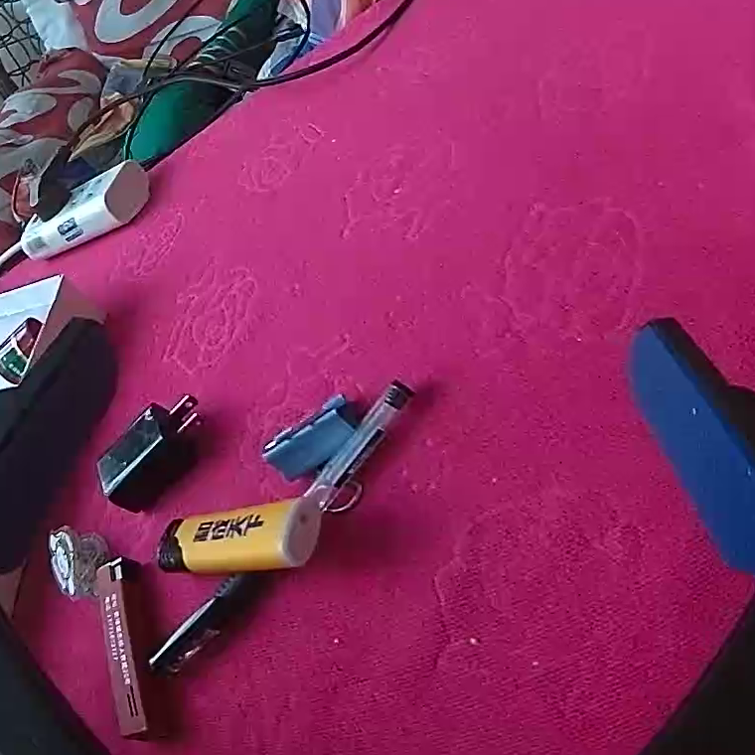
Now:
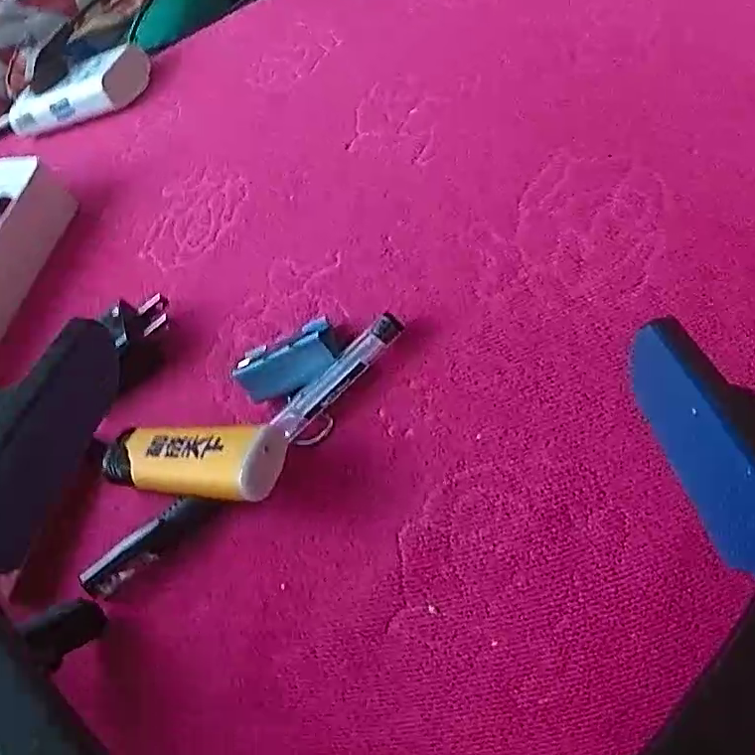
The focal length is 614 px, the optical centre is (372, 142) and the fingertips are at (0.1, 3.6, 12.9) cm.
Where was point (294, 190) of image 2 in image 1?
[298, 280]
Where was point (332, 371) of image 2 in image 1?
[353, 440]
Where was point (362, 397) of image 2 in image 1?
[384, 461]
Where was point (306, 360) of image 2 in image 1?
[329, 435]
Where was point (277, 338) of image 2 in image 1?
[301, 419]
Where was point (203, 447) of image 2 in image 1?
[245, 526]
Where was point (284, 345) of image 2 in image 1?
[307, 424]
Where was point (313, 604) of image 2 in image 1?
[365, 654]
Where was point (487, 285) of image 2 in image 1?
[484, 342]
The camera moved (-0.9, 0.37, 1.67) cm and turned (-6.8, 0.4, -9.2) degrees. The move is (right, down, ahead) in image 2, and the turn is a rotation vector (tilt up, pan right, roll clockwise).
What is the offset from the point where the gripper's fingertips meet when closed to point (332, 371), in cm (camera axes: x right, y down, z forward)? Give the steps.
In image 1: (353, 440)
Lens distortion: too large to triangulate
Estimated depth ≈ 18.0 cm
Right of the camera ≈ -1.2 cm
Down from the camera ≈ 7.0 cm
Offset = (right, down, depth) - fingertips = (-1.2, 7.0, 18.0) - (0.1, 3.6, 12.9) = (-1.3, 3.4, 5.1) cm
Between the fingers? no
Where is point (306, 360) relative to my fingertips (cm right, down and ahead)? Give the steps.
In image 1: (329, 435)
Lens distortion: too large to triangulate
Estimated depth ≈ 18.5 cm
Right of the camera ≈ -2.1 cm
Down from the camera ≈ 6.9 cm
Offset = (right, down, depth) - fingertips = (-2.1, 6.9, 18.5) - (0.1, 3.6, 12.9) = (-2.2, 3.3, 5.6) cm
Between the fingers? no
